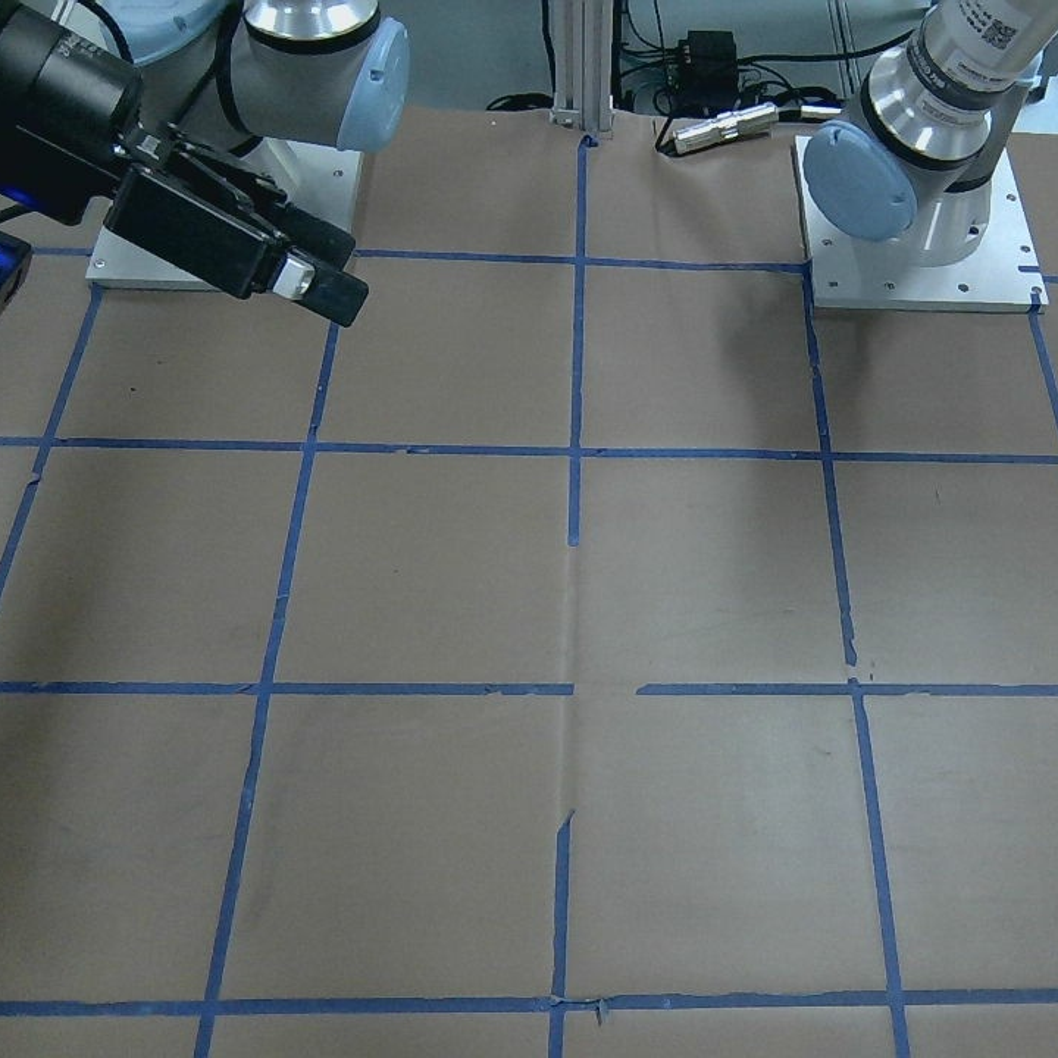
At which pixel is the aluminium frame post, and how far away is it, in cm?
(584, 99), 116.0 cm
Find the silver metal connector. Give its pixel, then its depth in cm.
(731, 124), 118.4 cm
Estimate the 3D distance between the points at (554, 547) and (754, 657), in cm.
20.2
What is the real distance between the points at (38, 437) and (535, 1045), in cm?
70.0
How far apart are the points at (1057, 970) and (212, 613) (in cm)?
73.1
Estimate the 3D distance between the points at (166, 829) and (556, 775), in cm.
29.7
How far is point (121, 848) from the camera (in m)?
0.771
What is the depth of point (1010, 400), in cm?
103.0
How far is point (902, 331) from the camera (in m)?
1.061
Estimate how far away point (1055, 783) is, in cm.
83.1
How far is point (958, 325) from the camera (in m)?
1.076
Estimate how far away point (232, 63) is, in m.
0.901
